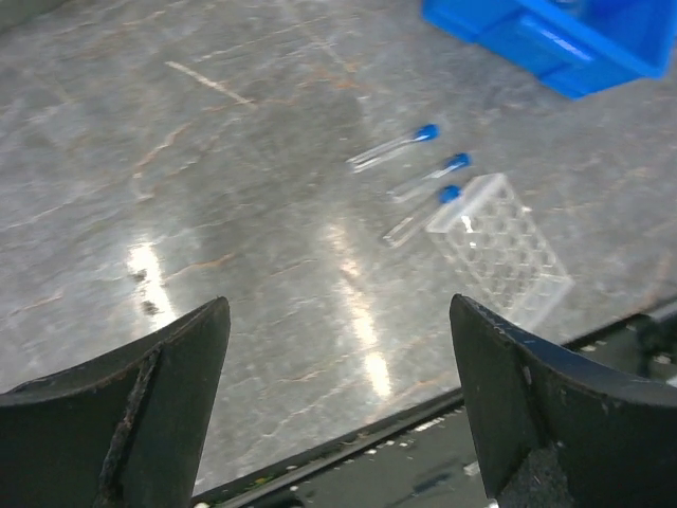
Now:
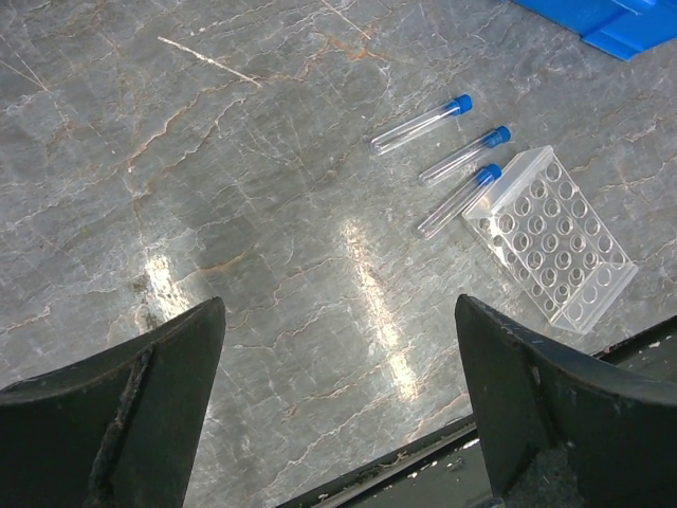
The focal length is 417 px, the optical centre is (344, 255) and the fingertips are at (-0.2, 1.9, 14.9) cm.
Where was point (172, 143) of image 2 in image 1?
[175, 154]
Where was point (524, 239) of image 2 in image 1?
[477, 252]
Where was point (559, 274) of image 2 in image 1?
[505, 283]
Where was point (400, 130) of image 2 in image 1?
[375, 152]
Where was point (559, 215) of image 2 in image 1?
[508, 232]
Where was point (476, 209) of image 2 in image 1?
[437, 223]
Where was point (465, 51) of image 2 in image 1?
[436, 85]
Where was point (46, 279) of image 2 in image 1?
[59, 267]
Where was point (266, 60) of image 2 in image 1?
[260, 86]
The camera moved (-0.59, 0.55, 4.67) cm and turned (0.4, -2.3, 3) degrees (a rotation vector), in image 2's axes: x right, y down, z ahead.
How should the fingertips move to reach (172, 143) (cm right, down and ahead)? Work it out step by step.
Match in image 1: (175, 154)
Lens distortion: small
With the camera's turn undone = (175, 154) rotated by (-0.4, 2.3, -3) degrees = (190, 167)
Parallax in y = 167 - 143 = 24 px
Pixels from centre = 167 - 255 = -88 px
Depth = (focal length * move down - pixels from centre * move ahead) / parallax = (417 * 0.55 - (-88) * 4.67) / 24 = (229.35 - (-410.96)) / 24 = 640.31 / 24 = 26.7 cm
Right of the camera ≈ -11.1 cm
Down from the camera ≈ -7.3 cm
Offset = (right, down, depth) - fingertips = (-11.1, -7.3, 26.7) - (-0.2, 1.9, 14.9) = (-10.9, -9.2, 11.8) cm
If I closed now, would that point be between the fingertips? no
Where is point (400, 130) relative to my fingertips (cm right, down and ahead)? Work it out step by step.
Match in image 1: (375, 152)
Lens distortion: small
With the camera's turn undone = (375, 152) rotated by (-0.4, 2.3, -3) degrees = (386, 153)
Parallax in y = 153 - 130 = 23 px
Pixels from centre = 153 - 255 = -102 px
Depth = (focal length * move down - pixels from centre * move ahead) / parallax = (417 * 0.55 - (-102) * 4.67) / 23 = (229.35 - (-476.34)) / 23 = 705.69 / 23 = 30.7 cm
Right of the camera = (x - centre x) * depth / focal length = (400 - 344) * 30.7 / 417 = 4.1 cm
Down from the camera = (y - centre y) * depth / focal length = (130 - 255) * 30.7 / 417 = -9.2 cm
Offset = (right, down, depth) - fingertips = (4.1, -9.2, 30.7) - (-0.2, 1.9, 14.9) = (4.3, -11.1, 15.8) cm
If I closed now, would that point be between the fingertips? no
